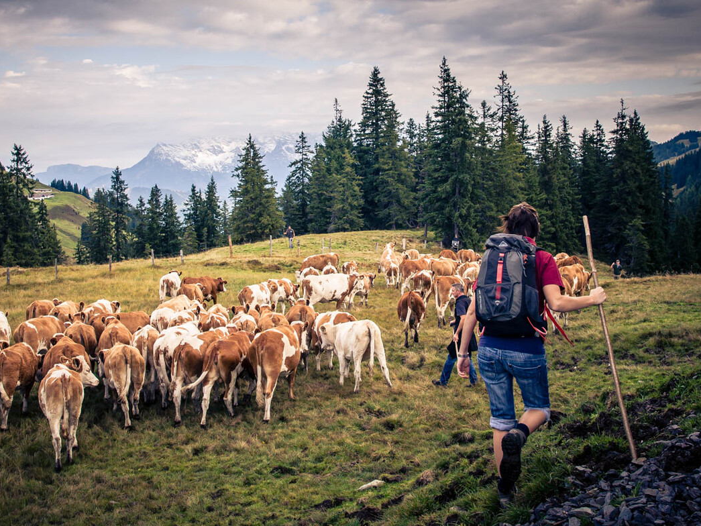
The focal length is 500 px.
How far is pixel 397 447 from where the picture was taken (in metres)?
9.27

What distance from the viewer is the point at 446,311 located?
23.4 metres

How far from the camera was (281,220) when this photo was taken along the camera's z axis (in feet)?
218

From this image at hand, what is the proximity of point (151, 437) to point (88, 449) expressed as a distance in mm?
1261

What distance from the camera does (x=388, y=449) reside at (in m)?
9.15

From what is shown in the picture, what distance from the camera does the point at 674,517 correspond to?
164 inches

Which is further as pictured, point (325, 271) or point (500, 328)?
point (325, 271)

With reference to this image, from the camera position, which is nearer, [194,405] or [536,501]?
[536,501]

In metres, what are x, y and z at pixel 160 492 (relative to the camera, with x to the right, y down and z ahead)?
(-3.17, 3.83, 7.96)

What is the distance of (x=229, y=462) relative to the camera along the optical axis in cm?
905

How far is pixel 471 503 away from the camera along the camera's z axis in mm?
5730

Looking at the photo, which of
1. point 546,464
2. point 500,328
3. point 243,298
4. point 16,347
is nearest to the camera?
point 500,328

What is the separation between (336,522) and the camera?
21.5 feet

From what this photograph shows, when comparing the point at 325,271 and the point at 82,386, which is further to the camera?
the point at 325,271

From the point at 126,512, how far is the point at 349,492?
346 cm

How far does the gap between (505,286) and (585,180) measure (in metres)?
76.1

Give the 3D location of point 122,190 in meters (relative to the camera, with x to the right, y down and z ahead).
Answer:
(-34.55, -11.05, 71.55)

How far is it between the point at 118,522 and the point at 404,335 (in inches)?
492

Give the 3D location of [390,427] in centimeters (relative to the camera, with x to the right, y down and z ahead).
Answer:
(75, 334, 1035)

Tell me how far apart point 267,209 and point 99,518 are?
5917cm

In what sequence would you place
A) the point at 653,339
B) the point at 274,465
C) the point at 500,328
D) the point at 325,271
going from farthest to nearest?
the point at 325,271 → the point at 653,339 → the point at 274,465 → the point at 500,328

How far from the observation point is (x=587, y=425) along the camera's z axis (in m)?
7.22

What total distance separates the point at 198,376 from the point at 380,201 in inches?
2427
